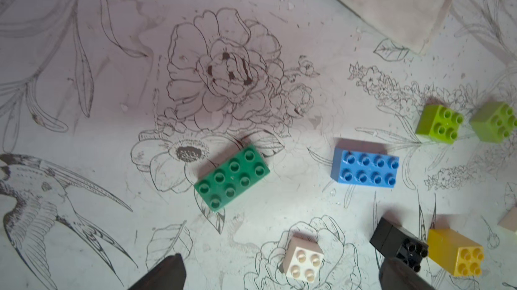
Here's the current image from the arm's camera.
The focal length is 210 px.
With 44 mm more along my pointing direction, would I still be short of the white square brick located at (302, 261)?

Yep.

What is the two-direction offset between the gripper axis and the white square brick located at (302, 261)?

Right by 0.7 in, then down by 3.9 in.

